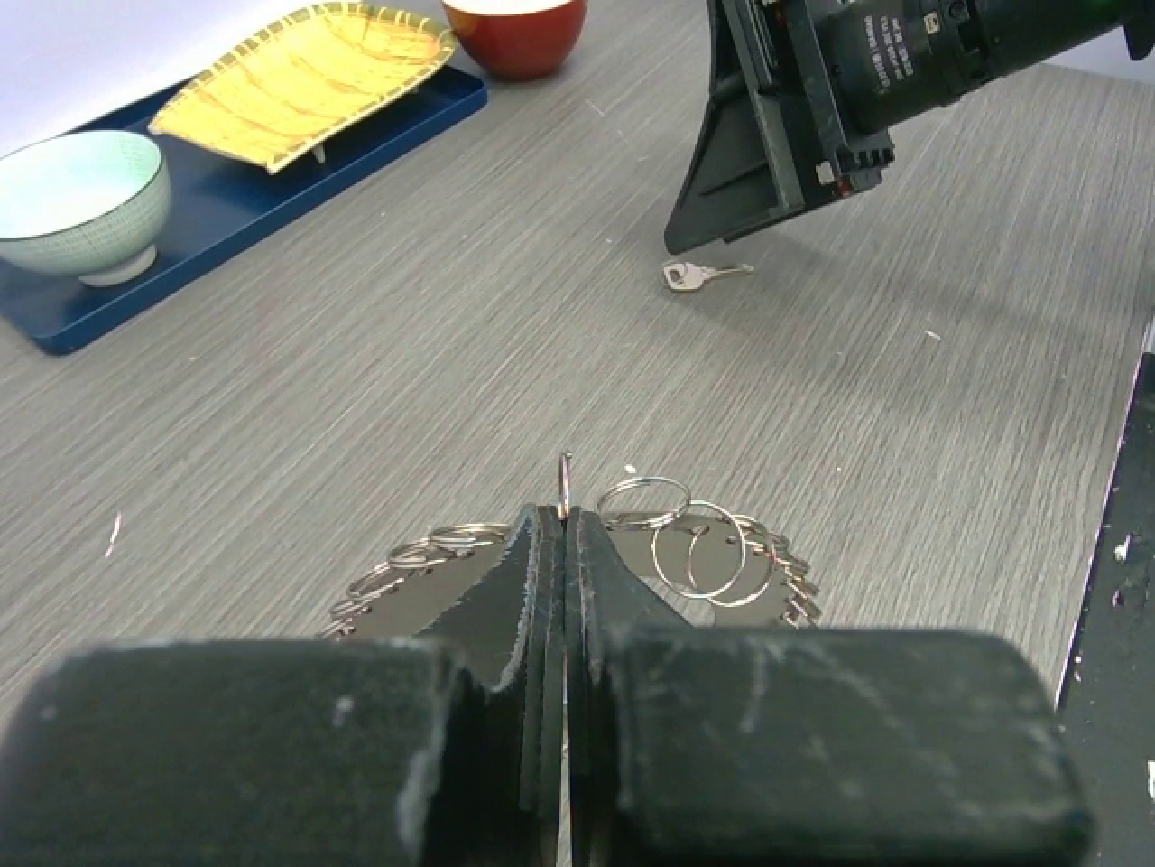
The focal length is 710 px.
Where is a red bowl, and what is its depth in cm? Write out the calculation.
Position in the image: (518, 40)
Edge pixels: (459, 40), (576, 40)
Size in the image = 576 - 459 = 117 px
Actual size ~ 8.9 cm
Distance from the camera = focal length * actual size / size in the image = 710 * 8.9 / 117 = 54.0 cm
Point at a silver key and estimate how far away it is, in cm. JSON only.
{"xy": [683, 275], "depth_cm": 41.4}
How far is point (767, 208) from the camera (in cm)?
32.6
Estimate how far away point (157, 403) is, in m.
0.372
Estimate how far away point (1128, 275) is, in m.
0.401
